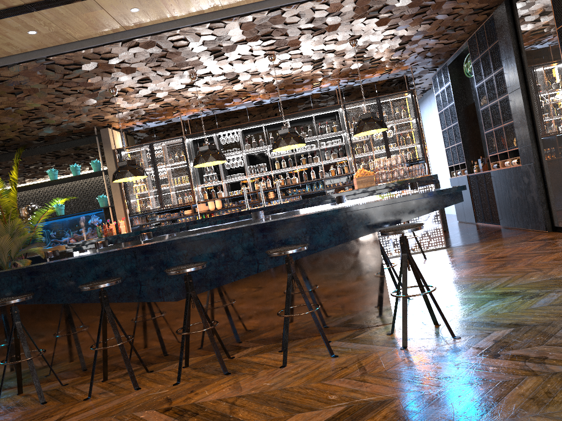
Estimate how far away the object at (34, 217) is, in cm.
1123.8
